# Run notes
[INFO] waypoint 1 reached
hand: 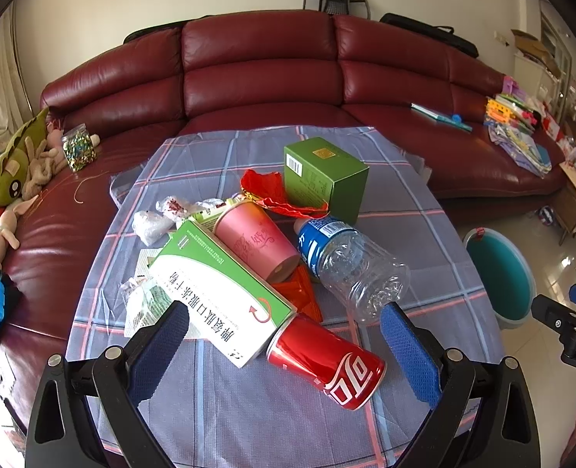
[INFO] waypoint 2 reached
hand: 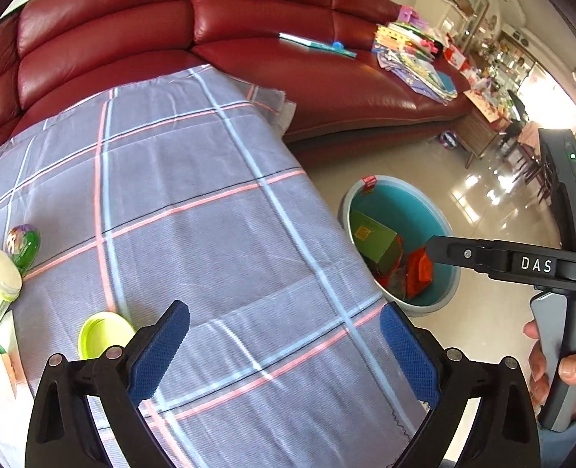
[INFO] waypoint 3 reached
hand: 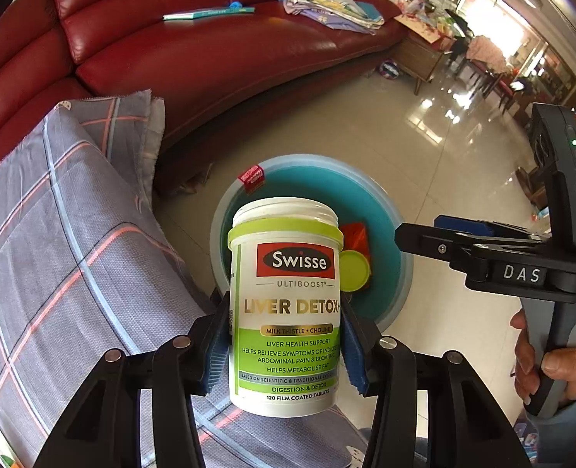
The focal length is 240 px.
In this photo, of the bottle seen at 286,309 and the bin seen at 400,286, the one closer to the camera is the bottle.
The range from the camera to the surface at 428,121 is 47.8 inches.
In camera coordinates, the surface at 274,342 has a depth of 3.2 inches.
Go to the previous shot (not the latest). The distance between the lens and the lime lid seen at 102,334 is 5.2 inches.
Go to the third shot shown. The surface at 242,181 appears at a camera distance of 10.2 inches.
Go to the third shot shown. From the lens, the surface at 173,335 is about 5.5 inches away.
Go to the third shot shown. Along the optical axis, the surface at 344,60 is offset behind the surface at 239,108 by 7.8 inches.
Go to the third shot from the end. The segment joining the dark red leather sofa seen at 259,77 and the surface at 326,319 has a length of 39.2 inches.
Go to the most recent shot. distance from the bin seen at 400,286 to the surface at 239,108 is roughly 21.4 inches
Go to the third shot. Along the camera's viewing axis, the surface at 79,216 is 6.1 inches out.
